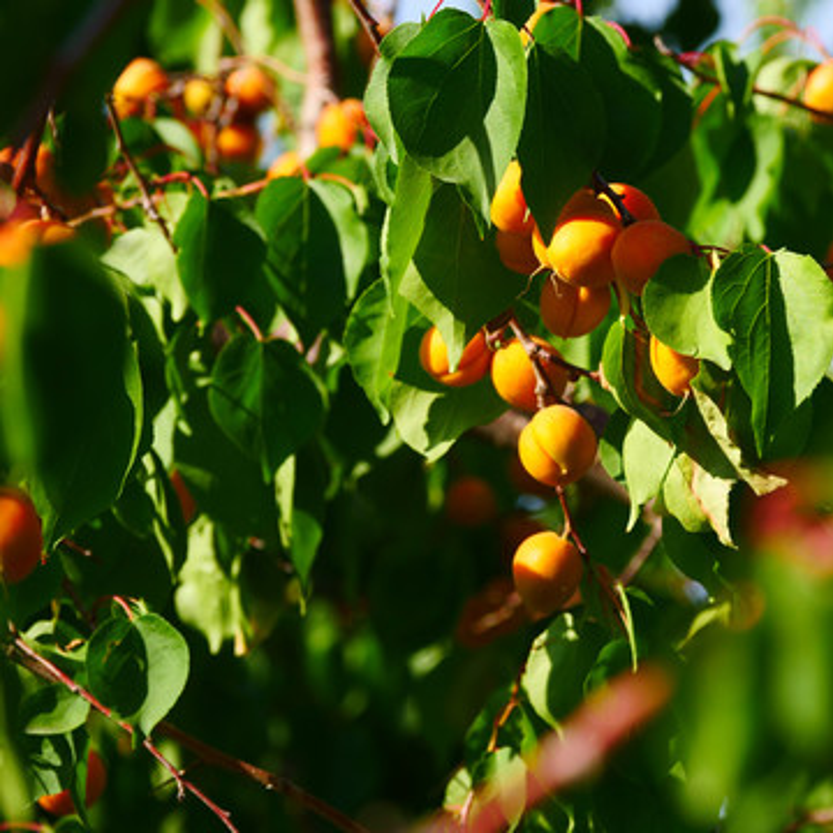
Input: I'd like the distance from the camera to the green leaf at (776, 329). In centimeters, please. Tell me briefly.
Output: The distance between the lens and the green leaf at (776, 329) is 66.3 centimeters.
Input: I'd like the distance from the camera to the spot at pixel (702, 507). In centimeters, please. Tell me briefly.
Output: The distance between the lens and the spot at pixel (702, 507) is 71.3 centimeters.
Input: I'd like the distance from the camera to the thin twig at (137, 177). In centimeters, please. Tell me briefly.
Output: The distance between the lens and the thin twig at (137, 177) is 87.8 centimeters.
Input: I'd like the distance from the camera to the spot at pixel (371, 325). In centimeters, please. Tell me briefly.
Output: The distance between the lens and the spot at pixel (371, 325) is 82.1 centimeters.
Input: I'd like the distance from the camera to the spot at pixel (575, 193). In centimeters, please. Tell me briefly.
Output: The distance between the lens and the spot at pixel (575, 193) is 70.6 centimeters.
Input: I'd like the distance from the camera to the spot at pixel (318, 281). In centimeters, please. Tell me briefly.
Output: The distance between the lens and the spot at pixel (318, 281) is 89.4 centimeters.
